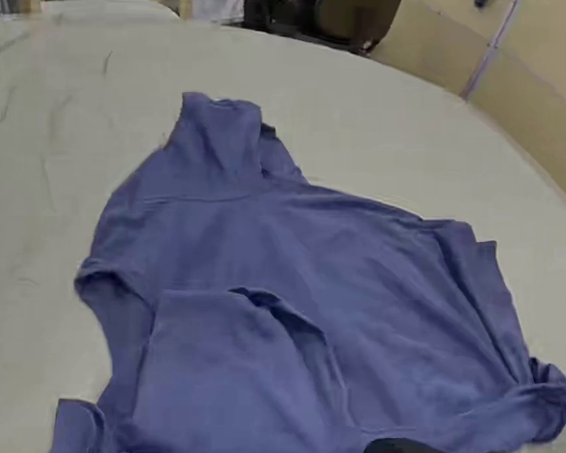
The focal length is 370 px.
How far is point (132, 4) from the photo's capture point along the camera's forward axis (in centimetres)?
109.4

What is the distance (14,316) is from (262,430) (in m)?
0.21

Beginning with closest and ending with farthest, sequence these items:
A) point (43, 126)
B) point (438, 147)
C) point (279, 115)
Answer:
point (43, 126) < point (279, 115) < point (438, 147)

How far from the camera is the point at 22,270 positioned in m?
0.26

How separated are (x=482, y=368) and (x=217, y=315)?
29.4 centimetres

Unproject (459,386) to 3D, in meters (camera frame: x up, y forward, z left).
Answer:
(-0.147, 0.329, -0.182)

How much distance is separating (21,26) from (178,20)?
0.42 m

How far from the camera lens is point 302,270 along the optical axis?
357 millimetres

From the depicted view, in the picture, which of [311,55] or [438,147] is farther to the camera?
[311,55]

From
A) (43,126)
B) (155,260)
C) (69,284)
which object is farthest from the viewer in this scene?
(43,126)

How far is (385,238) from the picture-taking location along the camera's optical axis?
0.45 metres

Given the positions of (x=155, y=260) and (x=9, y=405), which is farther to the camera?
(x=155, y=260)

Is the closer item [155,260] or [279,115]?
[155,260]

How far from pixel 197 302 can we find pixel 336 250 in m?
0.17

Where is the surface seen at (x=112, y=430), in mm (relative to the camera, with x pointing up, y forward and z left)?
(-136, 204, 106)

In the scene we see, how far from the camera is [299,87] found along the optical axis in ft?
2.44

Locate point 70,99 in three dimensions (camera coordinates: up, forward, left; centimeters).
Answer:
(19.7, 46.9, 29.8)

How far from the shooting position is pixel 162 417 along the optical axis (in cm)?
22.0

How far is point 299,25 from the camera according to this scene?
5.260 feet

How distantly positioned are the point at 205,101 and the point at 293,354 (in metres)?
0.38

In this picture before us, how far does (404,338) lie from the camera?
13.71 inches

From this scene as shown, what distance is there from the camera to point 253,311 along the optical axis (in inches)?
11.81

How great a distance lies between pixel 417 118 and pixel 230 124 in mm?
578
